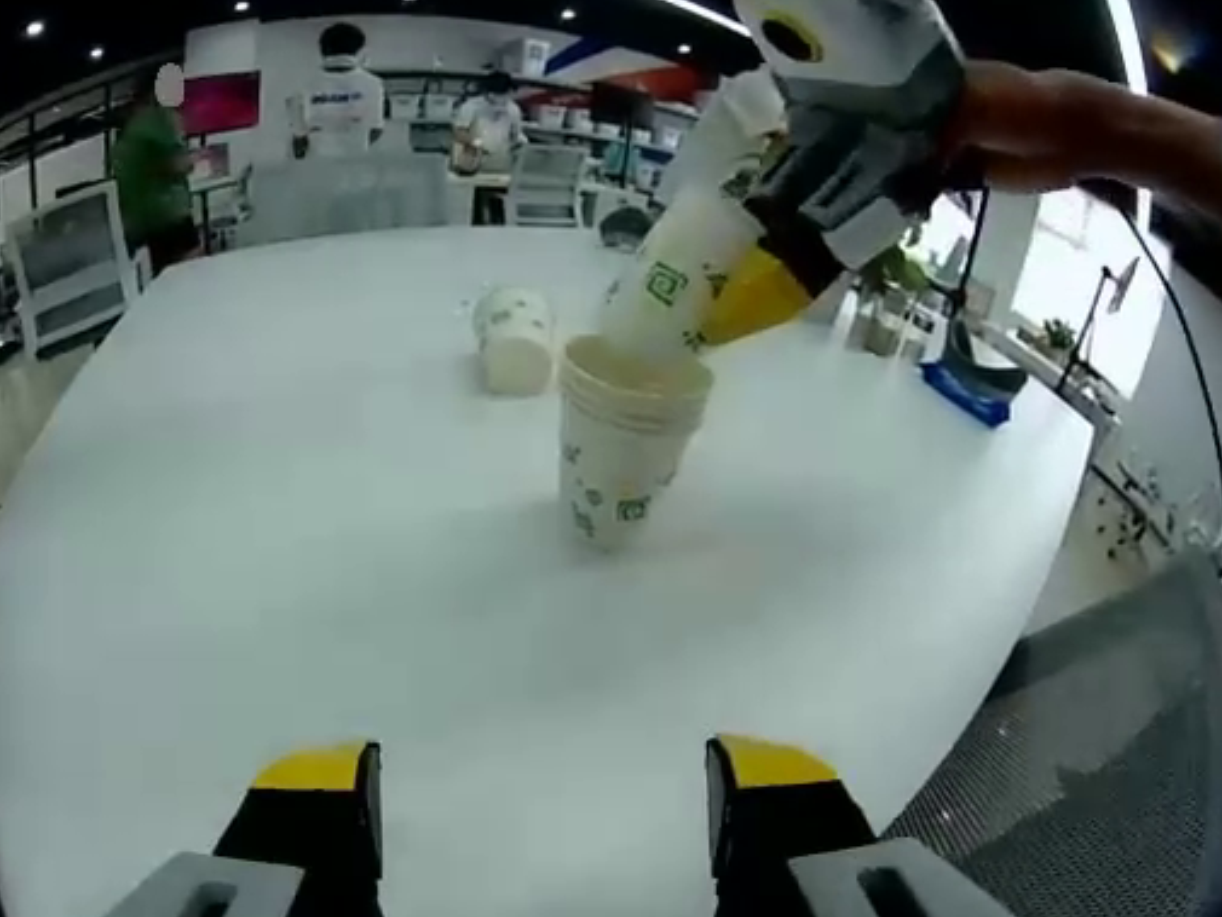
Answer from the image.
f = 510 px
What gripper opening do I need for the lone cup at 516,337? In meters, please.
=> 0.060 m.
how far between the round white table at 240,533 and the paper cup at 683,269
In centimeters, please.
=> 27.1 cm.
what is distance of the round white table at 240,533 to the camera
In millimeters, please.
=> 264 mm.
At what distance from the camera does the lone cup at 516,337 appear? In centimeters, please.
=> 37.0 cm.
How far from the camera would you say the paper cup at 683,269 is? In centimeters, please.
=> 19.2 cm.
